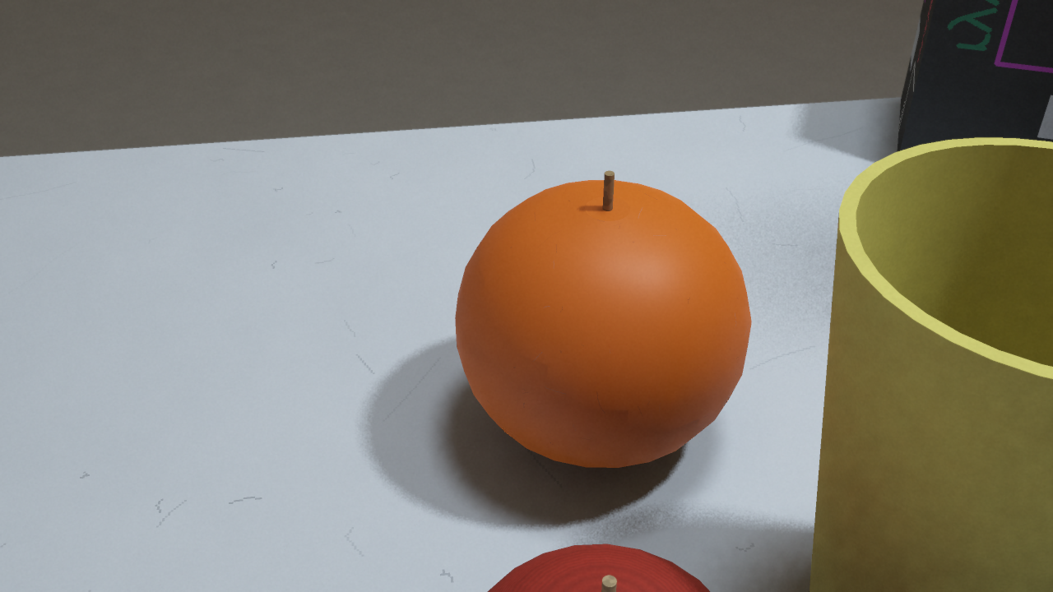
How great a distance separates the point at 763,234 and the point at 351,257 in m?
0.147

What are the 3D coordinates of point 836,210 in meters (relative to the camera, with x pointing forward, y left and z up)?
(0.400, -0.116, 0.032)

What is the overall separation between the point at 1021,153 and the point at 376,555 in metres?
0.176

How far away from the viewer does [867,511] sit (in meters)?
0.207

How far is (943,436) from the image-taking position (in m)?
0.180

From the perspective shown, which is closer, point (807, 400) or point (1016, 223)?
point (1016, 223)

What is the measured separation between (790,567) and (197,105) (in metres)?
2.049

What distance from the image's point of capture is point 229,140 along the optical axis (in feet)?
6.636

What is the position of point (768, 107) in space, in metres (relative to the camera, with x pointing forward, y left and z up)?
(0.466, -0.105, 0.082)

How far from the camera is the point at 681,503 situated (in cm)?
28.6

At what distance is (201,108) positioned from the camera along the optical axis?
2.123 metres

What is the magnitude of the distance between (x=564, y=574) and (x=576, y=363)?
2.54 inches

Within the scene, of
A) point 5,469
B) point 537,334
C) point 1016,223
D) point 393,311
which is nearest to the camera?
point 1016,223

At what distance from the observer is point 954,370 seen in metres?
0.170

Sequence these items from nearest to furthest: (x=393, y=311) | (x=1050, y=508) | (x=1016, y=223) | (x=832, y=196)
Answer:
(x=1050, y=508) < (x=1016, y=223) < (x=393, y=311) < (x=832, y=196)

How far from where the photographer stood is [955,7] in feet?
1.253

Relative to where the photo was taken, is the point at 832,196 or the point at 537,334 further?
the point at 832,196

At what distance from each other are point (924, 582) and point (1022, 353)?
64 millimetres

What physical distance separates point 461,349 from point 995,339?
0.128 meters

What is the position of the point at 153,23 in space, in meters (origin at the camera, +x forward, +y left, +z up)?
(2.457, 0.853, 0.624)

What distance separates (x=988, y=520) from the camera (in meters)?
0.185

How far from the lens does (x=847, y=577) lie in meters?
0.223
